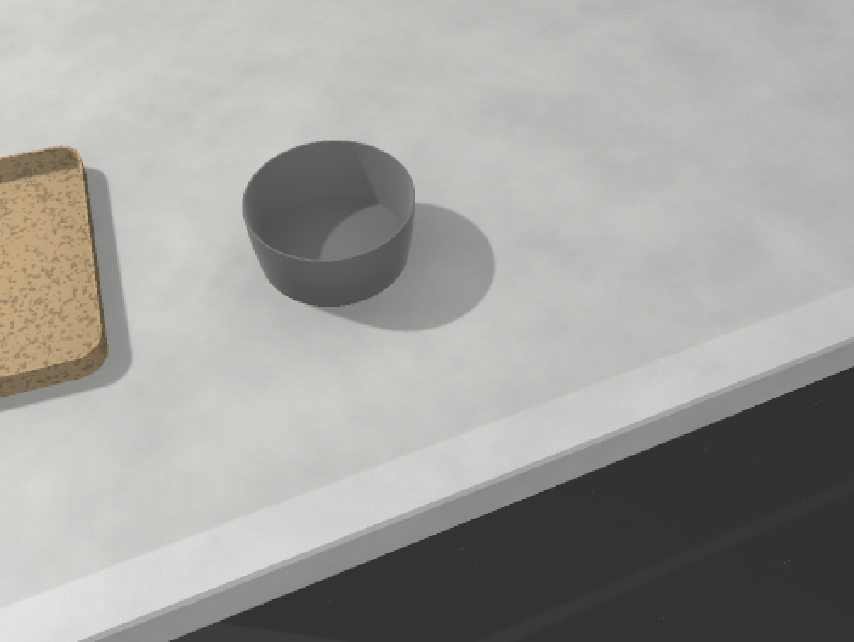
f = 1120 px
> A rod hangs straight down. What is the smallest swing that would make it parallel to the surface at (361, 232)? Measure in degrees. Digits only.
90
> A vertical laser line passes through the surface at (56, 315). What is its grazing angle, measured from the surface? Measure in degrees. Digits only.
90
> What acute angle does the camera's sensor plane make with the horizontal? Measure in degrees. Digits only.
39
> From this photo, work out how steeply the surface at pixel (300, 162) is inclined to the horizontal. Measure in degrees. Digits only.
86
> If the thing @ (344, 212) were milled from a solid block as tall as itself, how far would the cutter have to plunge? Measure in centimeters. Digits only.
4.0
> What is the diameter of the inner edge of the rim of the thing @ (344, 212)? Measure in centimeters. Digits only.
9.5
